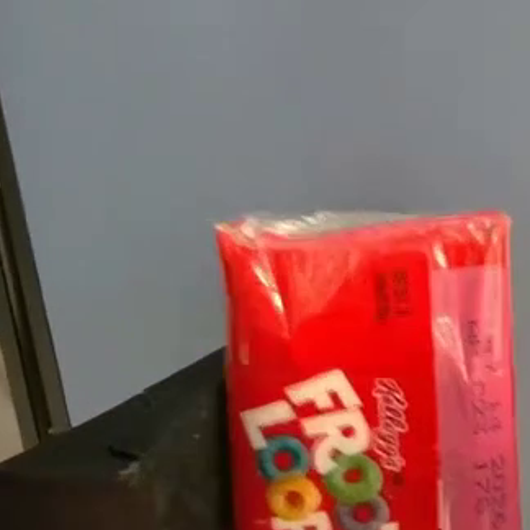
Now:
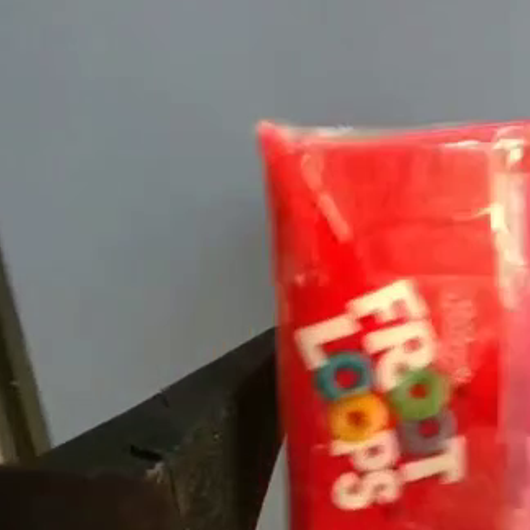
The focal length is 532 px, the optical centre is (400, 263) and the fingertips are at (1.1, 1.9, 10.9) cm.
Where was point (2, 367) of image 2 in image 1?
[42, 413]
